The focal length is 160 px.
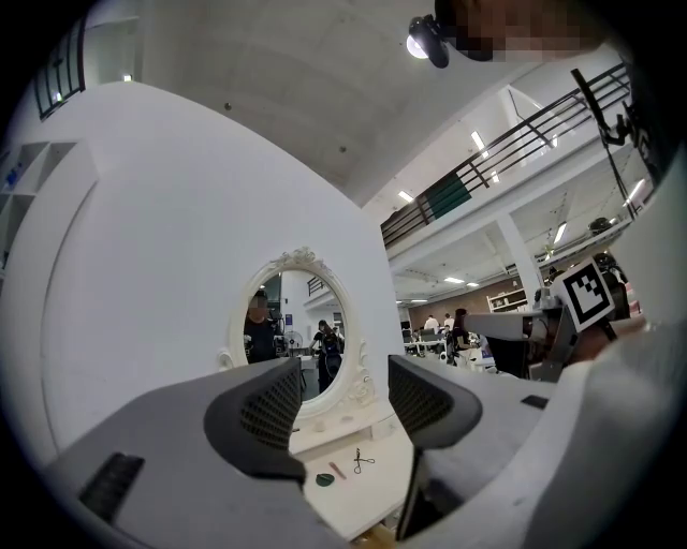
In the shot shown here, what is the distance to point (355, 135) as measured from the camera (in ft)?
11.30

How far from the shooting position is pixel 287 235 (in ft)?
2.50

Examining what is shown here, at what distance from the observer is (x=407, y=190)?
5.02m

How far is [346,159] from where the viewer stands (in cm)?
415.0

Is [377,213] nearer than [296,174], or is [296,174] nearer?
[296,174]

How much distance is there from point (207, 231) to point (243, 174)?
42.0 centimetres

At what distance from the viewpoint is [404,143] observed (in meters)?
3.30

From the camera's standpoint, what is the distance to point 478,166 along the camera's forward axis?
83.81 inches

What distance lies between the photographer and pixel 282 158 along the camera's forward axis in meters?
0.95

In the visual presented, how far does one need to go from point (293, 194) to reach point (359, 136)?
4.15m

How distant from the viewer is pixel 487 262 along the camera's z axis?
3.92 meters

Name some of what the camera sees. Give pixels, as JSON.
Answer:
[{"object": "metal eyelash curler", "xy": [360, 460]}]

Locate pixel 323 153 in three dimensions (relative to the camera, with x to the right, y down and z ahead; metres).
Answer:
(-0.608, -3.468, 3.953)

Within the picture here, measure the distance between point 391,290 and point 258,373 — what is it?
3.572ft

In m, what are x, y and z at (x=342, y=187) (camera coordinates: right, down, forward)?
(-0.072, -3.077, 5.217)

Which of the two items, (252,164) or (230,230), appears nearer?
(230,230)

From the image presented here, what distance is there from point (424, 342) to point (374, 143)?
6.61 metres
